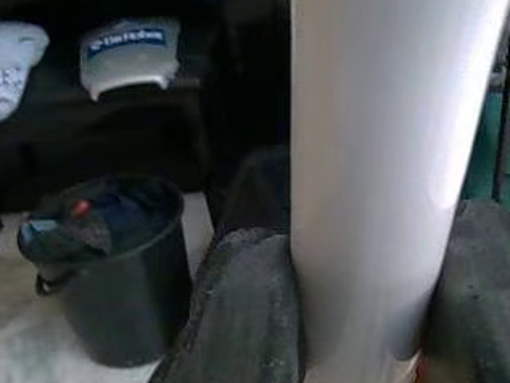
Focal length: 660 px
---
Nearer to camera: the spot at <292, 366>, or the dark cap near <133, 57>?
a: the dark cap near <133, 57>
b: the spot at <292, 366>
b
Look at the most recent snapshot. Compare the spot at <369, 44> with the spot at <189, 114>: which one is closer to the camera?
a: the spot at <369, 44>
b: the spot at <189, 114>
a
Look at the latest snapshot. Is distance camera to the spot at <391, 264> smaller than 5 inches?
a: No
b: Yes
b
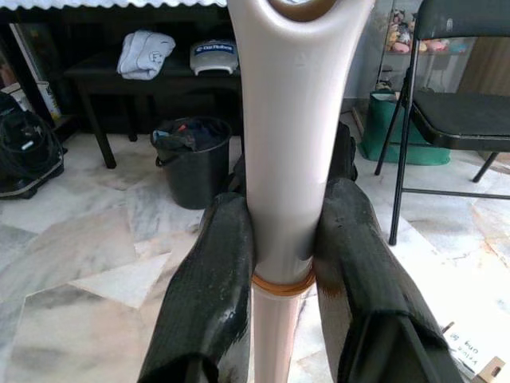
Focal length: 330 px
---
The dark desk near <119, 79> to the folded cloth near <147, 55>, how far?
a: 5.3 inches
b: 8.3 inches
a
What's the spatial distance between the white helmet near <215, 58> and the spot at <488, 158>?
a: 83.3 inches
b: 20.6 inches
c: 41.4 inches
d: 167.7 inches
c
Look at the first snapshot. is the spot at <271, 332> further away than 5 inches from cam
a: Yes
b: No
b
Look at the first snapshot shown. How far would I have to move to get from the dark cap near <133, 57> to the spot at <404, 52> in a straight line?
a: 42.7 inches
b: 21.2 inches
a
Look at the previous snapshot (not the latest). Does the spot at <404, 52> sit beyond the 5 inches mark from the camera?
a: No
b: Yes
a
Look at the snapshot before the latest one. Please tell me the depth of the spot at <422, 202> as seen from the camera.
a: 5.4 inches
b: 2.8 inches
b
